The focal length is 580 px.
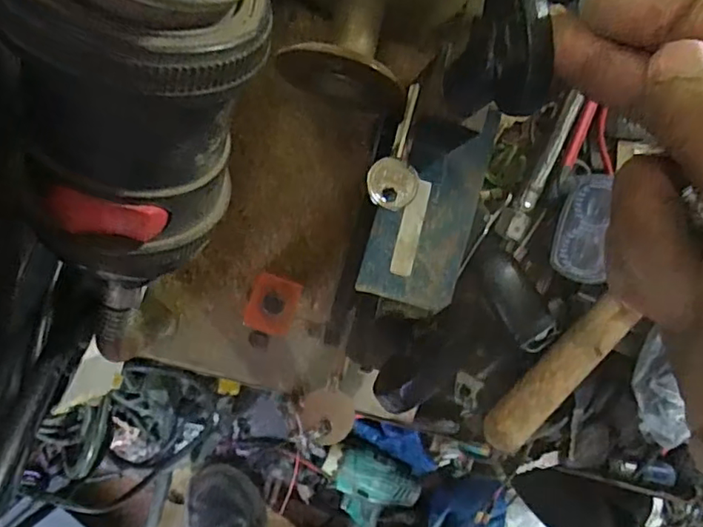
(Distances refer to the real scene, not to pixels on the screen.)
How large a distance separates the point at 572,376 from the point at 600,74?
0.648 ft

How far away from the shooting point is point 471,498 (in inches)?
32.62

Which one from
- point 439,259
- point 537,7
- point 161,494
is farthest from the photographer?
point 161,494

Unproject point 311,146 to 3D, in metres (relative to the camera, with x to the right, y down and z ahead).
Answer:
(-0.020, -0.060, 0.298)

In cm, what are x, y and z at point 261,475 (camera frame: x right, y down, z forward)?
(-13.1, 31.1, 85.3)

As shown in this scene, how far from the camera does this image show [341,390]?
1.045ft

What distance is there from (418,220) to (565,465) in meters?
0.199

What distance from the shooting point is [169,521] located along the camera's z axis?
859mm

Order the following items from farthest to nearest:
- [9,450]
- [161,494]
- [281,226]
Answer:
[161,494]
[281,226]
[9,450]

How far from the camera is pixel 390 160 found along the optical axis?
0.252m

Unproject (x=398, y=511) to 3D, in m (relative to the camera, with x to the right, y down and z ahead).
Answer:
(0.070, 0.365, 0.856)

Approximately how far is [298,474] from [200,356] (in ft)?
1.979

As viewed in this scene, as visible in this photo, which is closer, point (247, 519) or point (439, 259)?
point (439, 259)

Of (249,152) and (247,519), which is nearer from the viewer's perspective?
(249,152)

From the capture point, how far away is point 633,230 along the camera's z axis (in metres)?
0.164

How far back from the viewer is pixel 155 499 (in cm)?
79.0

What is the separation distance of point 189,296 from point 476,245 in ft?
0.556

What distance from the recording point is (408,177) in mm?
253

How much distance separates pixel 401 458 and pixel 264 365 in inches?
22.51

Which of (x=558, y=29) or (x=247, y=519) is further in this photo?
(x=247, y=519)

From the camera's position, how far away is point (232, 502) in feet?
2.676

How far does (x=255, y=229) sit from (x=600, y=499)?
1.088 feet

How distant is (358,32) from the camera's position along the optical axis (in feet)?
0.807
